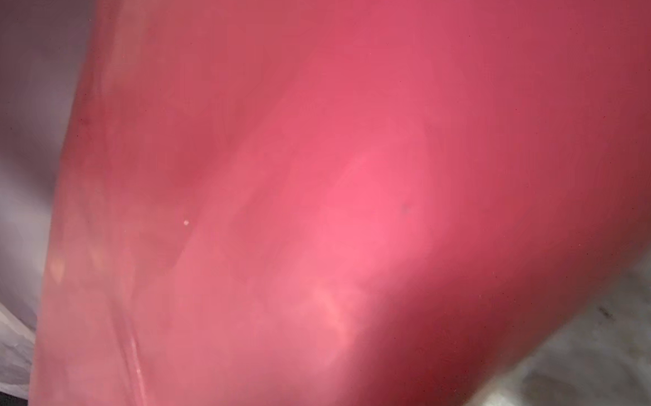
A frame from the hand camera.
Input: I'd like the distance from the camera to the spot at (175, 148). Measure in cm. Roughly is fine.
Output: Depth: 8 centimetres.
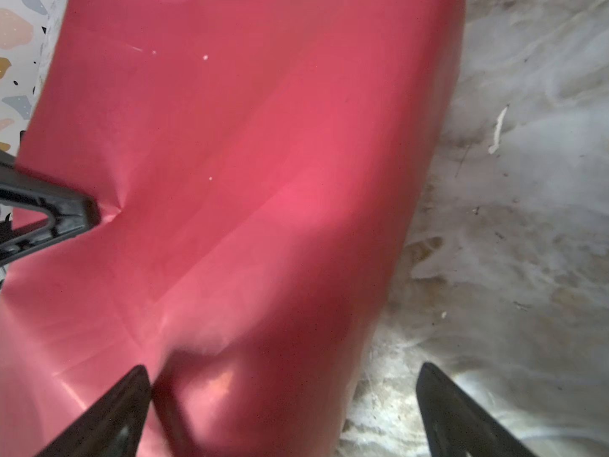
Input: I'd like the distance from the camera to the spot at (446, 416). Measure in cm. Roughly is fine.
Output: Depth: 8 centimetres.
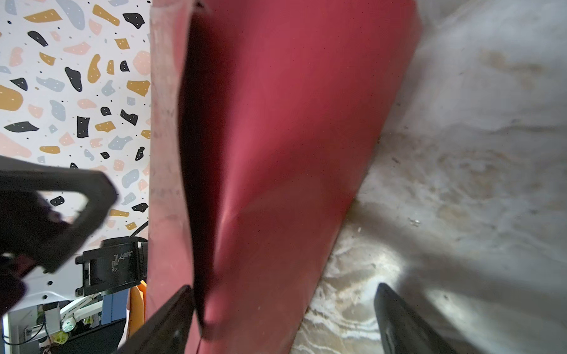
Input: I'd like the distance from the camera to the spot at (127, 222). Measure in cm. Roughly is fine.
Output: Depth: 69 centimetres.
